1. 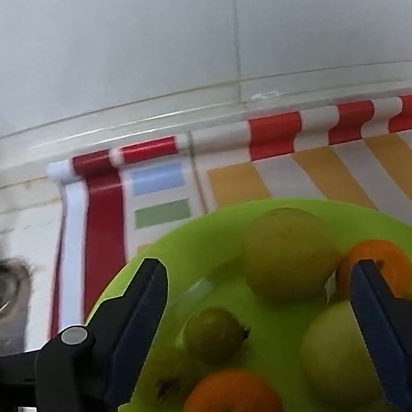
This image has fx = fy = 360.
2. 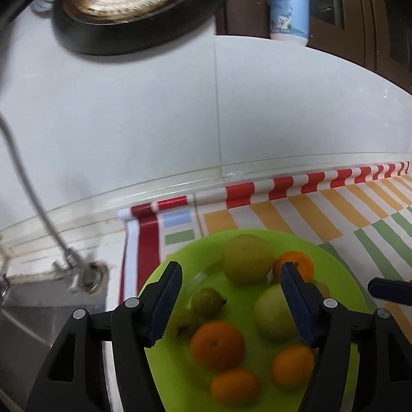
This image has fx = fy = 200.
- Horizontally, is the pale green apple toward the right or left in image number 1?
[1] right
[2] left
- [1]
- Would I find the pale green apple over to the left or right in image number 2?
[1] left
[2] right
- [2]
